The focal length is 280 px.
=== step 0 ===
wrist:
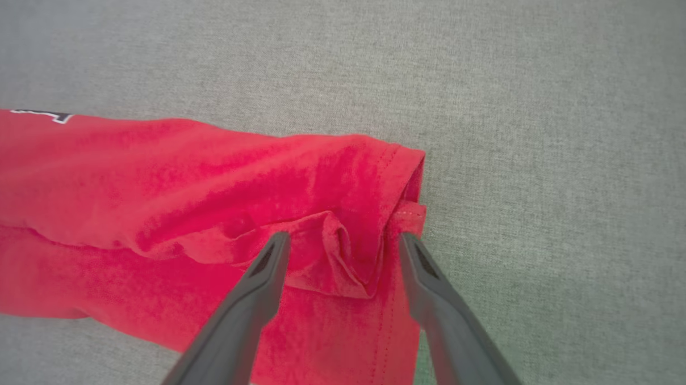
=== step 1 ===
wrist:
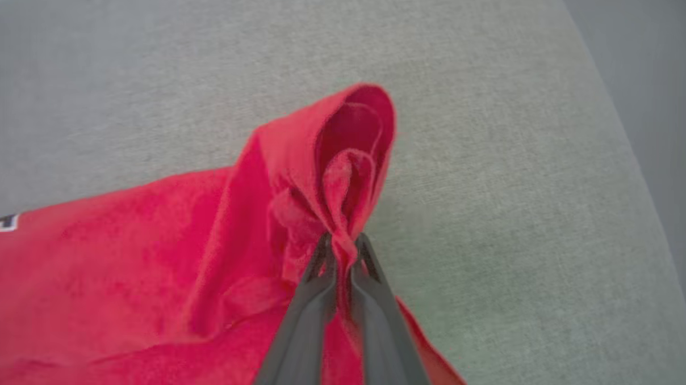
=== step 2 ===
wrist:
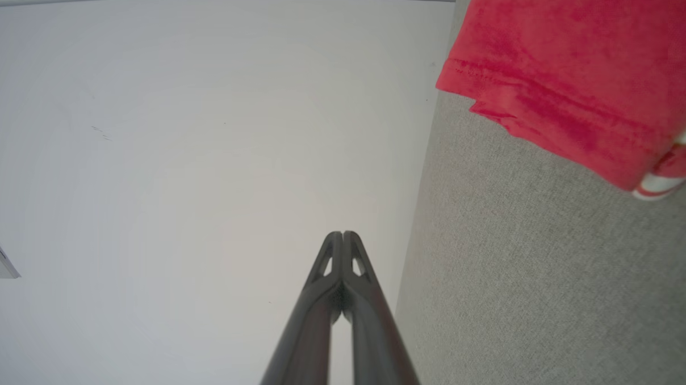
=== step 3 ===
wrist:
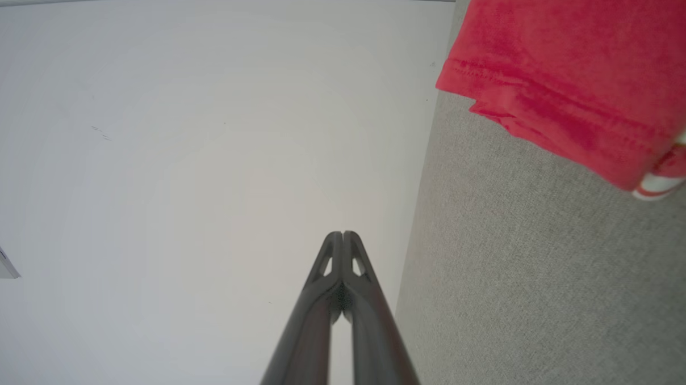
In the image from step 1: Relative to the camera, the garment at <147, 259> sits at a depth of 15.0 cm.
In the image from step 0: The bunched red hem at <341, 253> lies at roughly 12.4 cm from the camera.
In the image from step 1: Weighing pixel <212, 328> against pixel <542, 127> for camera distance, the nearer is pixel <212, 328>.
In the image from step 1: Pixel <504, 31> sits 19.1 cm from the camera.
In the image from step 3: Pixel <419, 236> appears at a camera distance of 40.8 cm.
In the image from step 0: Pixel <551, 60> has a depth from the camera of 17.4 cm.
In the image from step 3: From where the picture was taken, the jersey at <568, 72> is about 11.0 cm away.
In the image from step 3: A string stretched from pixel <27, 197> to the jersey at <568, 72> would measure 88.9 cm.
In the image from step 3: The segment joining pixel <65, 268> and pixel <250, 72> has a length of 64.3 cm.
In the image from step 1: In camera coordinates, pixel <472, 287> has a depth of 14.9 cm.
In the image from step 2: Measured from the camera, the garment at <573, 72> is 10.8 cm away.
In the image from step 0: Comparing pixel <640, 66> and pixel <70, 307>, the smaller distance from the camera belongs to pixel <70, 307>.
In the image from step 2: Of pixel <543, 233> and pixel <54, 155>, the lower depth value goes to pixel <543, 233>.
